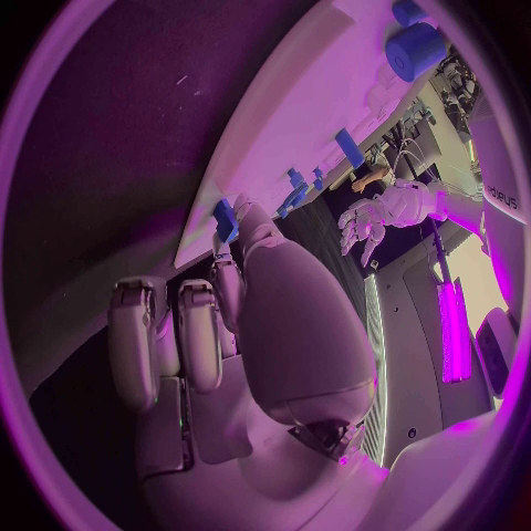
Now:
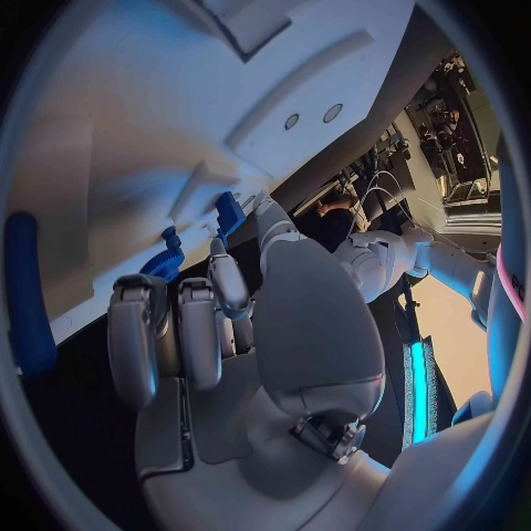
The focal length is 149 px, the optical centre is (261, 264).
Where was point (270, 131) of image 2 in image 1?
[359, 129]
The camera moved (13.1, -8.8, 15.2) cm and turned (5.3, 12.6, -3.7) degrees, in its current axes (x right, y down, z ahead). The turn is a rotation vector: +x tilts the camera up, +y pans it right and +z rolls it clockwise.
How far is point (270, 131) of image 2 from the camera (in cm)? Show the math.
In image 1: (359, 129)
Lens distortion: too large to triangulate
Depth ~ 8.7 cm
